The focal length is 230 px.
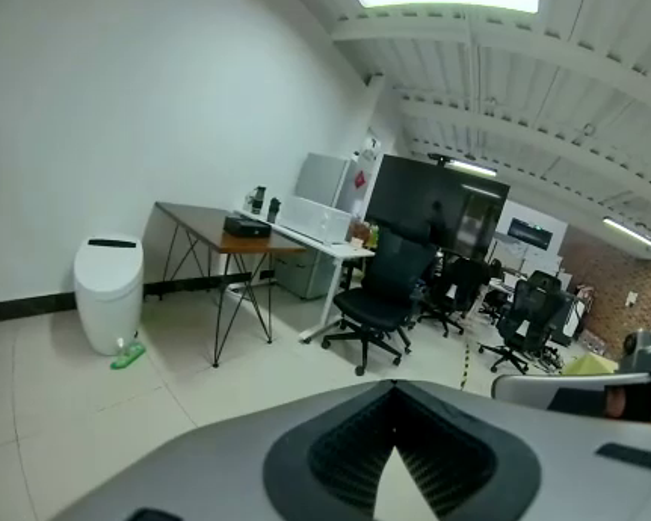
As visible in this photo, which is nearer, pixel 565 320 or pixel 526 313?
pixel 526 313

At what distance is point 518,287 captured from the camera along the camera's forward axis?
5.602 ft

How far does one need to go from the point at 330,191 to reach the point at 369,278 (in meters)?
0.946

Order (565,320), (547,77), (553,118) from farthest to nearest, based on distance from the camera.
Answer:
(565,320)
(553,118)
(547,77)

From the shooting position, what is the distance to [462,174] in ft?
5.478

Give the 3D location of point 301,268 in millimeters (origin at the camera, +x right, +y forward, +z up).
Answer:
(-250, 2425, -77)

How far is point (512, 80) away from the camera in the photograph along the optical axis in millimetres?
1468

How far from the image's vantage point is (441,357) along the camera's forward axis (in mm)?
1932

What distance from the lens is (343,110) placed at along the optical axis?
2.551 m

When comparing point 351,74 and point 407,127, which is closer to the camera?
point 351,74

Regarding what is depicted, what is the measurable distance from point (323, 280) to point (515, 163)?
12.996ft

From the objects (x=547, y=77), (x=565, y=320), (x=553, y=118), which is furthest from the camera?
(x=565, y=320)

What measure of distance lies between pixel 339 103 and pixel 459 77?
4.680ft

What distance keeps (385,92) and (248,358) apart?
3399 millimetres

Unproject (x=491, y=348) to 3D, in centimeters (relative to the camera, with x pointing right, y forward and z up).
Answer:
(185.0, 206.8, -103.0)

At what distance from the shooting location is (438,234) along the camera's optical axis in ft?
5.992

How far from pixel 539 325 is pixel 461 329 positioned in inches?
43.02

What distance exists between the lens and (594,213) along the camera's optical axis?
2.438 meters

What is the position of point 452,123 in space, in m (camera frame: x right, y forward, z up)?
(1.668, 2.631, 1.993)

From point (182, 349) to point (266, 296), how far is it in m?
1.052

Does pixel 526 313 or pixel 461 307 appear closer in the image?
pixel 526 313

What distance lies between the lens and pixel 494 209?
1517 mm

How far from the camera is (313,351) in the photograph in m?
1.682
